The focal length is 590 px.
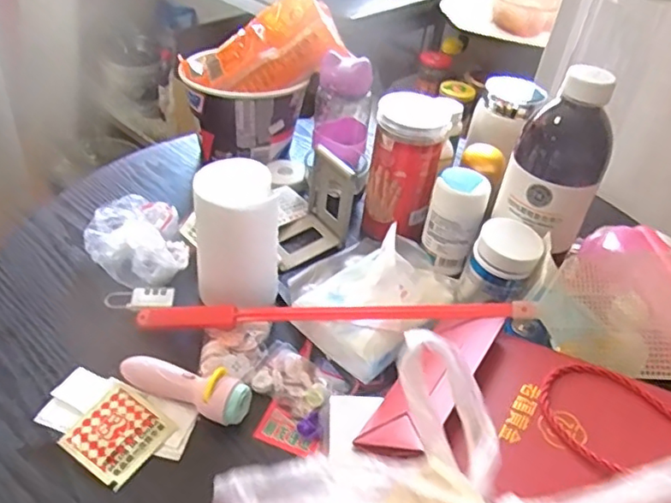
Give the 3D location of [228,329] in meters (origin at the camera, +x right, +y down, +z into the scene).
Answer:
(-0.095, 0.070, 0.530)

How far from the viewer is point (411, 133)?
60.6cm

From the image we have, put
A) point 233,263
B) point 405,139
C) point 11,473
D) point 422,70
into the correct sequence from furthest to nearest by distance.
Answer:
point 422,70 > point 405,139 > point 233,263 > point 11,473

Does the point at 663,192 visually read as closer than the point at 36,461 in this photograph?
No

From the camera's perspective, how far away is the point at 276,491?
272 millimetres

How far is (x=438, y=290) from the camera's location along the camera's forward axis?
56.2cm

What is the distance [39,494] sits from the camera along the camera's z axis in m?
0.41

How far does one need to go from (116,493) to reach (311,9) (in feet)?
1.95

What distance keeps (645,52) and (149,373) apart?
2.056 feet

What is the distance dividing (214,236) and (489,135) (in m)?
0.41

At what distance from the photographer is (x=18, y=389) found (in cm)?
47.7

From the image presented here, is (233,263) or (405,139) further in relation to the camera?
(405,139)

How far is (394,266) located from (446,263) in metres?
0.11

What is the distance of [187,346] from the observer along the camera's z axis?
59.5 centimetres

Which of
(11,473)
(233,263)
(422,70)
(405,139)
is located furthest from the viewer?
(422,70)

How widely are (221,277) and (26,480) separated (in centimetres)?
21.7

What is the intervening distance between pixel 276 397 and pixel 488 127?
1.473 feet

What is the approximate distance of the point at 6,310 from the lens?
21.57 inches

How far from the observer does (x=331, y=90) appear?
0.72 metres

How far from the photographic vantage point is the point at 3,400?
1.542ft

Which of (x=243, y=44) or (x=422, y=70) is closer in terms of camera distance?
(x=243, y=44)

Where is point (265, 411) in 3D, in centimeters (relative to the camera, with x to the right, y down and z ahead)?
(-5.8, 13.2, 49.1)

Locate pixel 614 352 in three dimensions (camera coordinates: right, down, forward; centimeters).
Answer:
(21.6, 7.8, 45.9)
